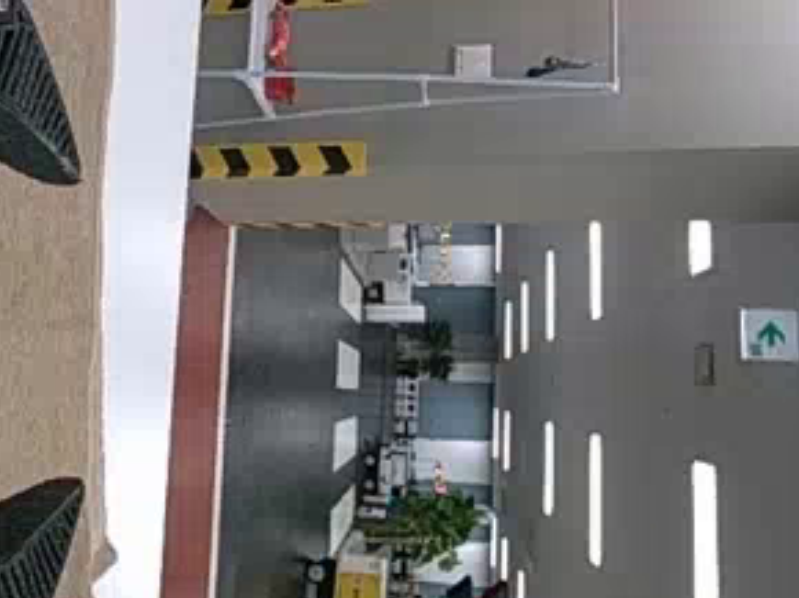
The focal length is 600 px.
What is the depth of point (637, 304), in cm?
488.3
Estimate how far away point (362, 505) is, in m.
8.955
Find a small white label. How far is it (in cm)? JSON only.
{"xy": [770, 326], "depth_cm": 262.0}
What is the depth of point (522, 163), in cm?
206.2
